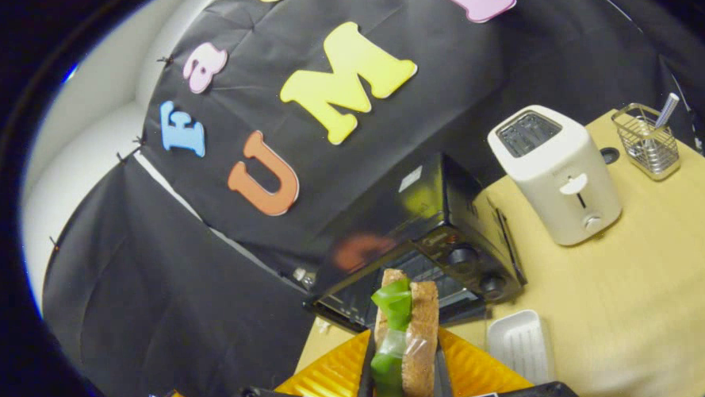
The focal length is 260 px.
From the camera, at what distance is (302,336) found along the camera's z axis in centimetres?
88.9

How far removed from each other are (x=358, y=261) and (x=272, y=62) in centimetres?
73.1

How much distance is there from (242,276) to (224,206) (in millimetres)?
348

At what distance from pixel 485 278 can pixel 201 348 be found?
4.479 ft

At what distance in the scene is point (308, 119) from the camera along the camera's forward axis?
73.7 cm

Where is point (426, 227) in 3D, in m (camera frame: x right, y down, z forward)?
(0.078, 0.034, 0.259)

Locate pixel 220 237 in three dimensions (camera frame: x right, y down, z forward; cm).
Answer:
(-57.5, 16.7, 97.3)

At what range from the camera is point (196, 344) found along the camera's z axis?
0.907 metres

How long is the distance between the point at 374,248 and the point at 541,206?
0.224 metres

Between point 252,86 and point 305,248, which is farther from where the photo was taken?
point 305,248

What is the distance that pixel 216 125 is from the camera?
858mm

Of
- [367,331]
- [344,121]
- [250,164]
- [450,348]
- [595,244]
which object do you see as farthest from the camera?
[250,164]

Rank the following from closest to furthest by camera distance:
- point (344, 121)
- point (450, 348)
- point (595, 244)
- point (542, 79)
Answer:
1. point (450, 348)
2. point (595, 244)
3. point (542, 79)
4. point (344, 121)

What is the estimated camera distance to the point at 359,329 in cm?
41.1

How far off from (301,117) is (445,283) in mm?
657

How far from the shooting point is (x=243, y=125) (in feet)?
2.702

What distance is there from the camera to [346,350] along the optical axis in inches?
4.22

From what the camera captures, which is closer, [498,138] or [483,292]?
[483,292]

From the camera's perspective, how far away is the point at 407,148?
0.663m

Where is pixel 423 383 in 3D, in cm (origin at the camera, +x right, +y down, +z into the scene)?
(2.8, 9.2, 8.1)

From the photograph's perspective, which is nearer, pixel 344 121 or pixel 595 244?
pixel 595 244

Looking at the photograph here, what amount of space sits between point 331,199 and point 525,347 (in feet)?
2.399

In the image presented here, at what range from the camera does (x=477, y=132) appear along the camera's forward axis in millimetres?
556
